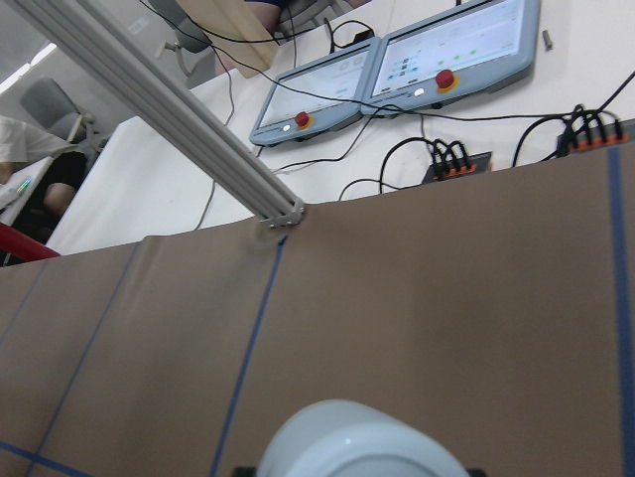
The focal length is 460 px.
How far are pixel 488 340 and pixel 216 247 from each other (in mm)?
463

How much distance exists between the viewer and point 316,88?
98.2cm

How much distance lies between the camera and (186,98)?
0.503 m

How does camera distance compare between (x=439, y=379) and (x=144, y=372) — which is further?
(x=144, y=372)

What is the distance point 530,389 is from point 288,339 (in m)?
0.274

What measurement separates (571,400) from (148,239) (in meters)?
0.761

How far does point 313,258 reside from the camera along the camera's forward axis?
1.963ft

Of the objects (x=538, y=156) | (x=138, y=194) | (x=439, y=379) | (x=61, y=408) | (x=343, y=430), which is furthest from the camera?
(x=138, y=194)

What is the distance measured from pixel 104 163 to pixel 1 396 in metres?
0.932

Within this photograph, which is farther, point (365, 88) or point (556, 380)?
point (365, 88)

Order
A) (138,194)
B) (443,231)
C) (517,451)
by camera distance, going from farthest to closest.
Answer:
(138,194) → (443,231) → (517,451)

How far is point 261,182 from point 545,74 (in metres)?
0.450

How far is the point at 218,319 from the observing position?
644 millimetres

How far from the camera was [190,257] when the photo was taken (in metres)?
0.768

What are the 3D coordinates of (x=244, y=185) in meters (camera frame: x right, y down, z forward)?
(-0.096, -0.067, 0.594)

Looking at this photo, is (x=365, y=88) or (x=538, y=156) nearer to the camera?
(x=538, y=156)

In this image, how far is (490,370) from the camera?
15.71 inches

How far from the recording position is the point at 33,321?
3.268ft

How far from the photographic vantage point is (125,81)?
474 mm

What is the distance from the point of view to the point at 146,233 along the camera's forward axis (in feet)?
3.790

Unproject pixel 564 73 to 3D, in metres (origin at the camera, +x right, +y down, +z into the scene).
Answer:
(0.352, -0.235, 0.656)

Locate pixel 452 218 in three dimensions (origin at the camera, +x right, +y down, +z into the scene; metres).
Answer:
(0.148, -0.021, 0.506)
